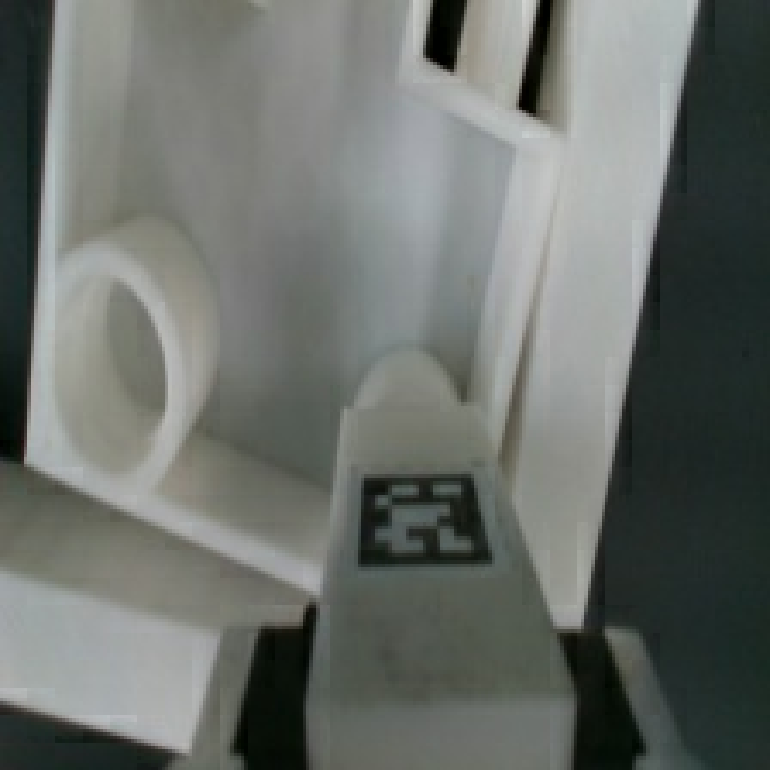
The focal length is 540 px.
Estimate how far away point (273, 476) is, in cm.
14.9
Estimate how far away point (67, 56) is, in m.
0.115
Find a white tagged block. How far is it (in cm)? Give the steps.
Location: (438, 644)
Edges: (324, 587), (537, 587)
Size in the image = 537 − 324 = 213 px
Real size ≈ 2.8 cm
Depth = focal length × real size / size in the image = 540 × 2.8 / 213 = 7.1 cm
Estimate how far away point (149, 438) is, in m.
0.140
